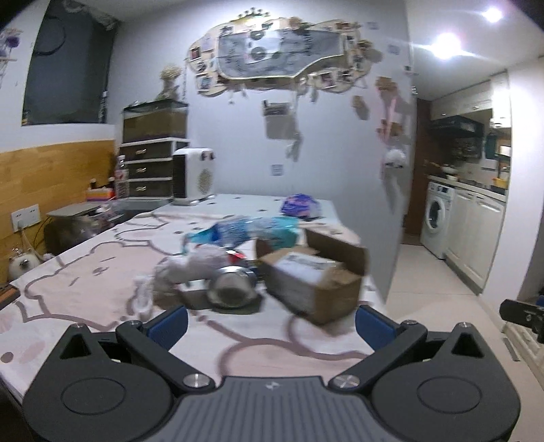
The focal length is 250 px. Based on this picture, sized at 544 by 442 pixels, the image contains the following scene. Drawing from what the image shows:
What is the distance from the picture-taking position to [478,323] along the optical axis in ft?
4.420

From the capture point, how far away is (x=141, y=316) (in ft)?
1.002

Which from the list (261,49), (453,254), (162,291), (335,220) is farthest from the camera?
(453,254)

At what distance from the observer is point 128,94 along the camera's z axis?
1141 mm

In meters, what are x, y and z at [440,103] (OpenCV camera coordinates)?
(2.129, -1.824, 2.266)

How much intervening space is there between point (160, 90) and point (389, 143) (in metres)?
1.247

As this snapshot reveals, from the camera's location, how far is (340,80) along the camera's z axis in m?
0.992

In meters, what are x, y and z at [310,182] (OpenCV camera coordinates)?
(0.193, -0.321, 1.203)

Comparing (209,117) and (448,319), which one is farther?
(448,319)

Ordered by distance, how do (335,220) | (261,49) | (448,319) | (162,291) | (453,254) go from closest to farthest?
1. (162,291)
2. (335,220)
3. (261,49)
4. (448,319)
5. (453,254)

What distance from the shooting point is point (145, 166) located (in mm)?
1061

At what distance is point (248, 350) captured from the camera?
10.47 inches

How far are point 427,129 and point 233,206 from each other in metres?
3.166

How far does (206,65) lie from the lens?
1.046 meters

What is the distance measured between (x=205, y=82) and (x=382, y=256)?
131.9 centimetres

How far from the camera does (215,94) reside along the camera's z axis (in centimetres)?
110.8

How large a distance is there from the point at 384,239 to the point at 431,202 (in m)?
2.002

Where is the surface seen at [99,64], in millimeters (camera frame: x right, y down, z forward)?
(-1082, -1159, 990)

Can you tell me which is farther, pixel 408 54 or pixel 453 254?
pixel 453 254

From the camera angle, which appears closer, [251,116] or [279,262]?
[279,262]

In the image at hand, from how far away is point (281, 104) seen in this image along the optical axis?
3.410 feet

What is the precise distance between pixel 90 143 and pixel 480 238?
2967 millimetres

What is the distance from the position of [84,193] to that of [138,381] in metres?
1.471
